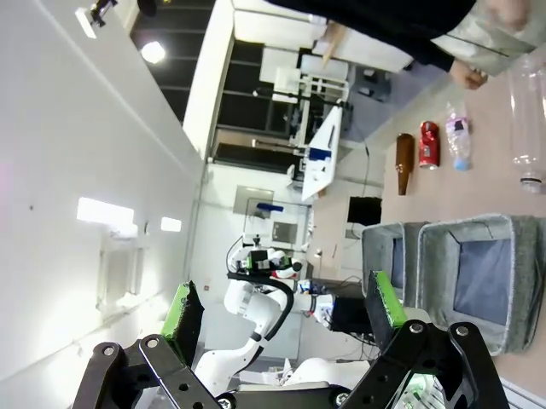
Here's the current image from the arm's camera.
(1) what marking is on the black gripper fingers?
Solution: bright green strips
(2) Given the point at x=34, y=250 and the red can @ x=429, y=145, return the one closer to the camera.
Solution: red can @ x=429, y=145
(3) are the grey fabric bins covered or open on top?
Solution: They're open on top.
(4) What's the z-distance of the point at x=415, y=67 from the camera in m? Number only.
Solution: 2.48
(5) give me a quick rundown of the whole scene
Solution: Wrist or gripper camera view of a lab-like room, with the image turned sideways. A tan table holds a brown bottle, a red can, clear plastic bottles and grey fabric bins, with a person in dark clothing reaching in by the table. A white robot arm and more equipment are visible further back.
(6) Let me know the depth of the point at x=345, y=206. (Unit: m) Number only.
Solution: 2.05
(7) What is the true 3D distance from the point at x=328, y=83 to the red can @ x=429, y=145 in m? Number only.
Solution: 4.03
